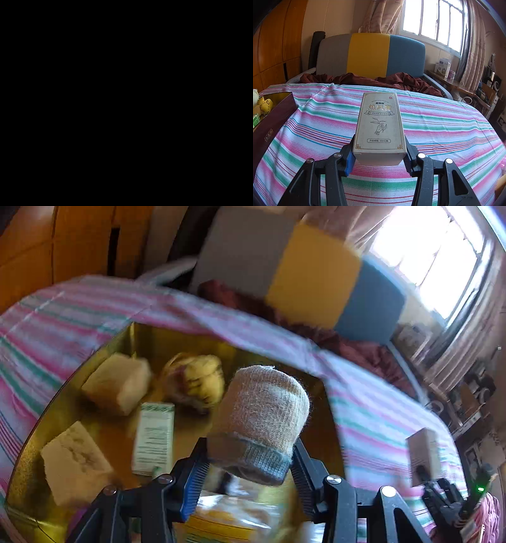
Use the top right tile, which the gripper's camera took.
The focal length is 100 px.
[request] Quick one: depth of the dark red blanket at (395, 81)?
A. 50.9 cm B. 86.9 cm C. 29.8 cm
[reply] A
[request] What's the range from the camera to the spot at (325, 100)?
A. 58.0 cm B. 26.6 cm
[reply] B
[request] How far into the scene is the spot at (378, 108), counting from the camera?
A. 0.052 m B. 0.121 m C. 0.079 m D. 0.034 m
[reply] B
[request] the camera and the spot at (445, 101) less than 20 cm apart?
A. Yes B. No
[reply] B
